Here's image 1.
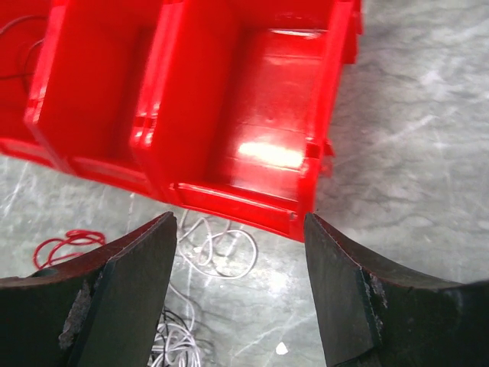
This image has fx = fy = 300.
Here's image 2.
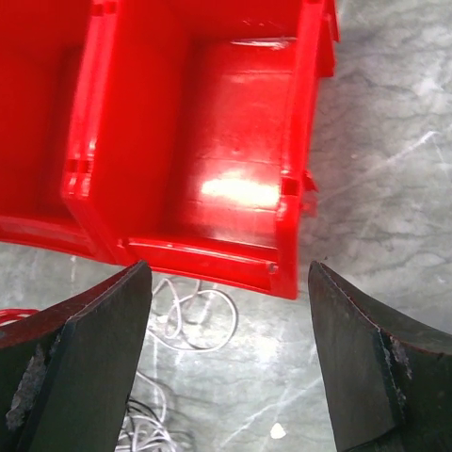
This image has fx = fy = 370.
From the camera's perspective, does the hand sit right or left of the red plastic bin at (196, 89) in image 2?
Right.
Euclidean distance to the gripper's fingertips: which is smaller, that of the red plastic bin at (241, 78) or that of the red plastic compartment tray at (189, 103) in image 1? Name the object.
The red plastic compartment tray.
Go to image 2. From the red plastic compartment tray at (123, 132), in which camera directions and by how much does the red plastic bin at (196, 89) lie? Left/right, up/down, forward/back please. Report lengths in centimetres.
Right: 4 cm, up: 4 cm and forward: 5 cm.
